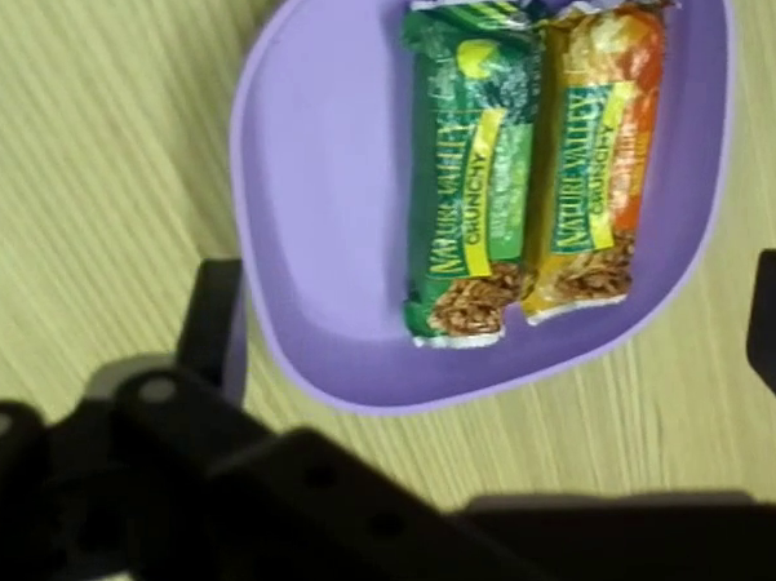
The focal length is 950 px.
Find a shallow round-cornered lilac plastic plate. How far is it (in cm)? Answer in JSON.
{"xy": [322, 103], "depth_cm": 32.7}
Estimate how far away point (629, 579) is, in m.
0.087
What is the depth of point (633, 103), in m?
0.327
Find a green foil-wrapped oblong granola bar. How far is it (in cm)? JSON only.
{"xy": [471, 36], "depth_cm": 30.9}
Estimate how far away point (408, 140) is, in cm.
34.3
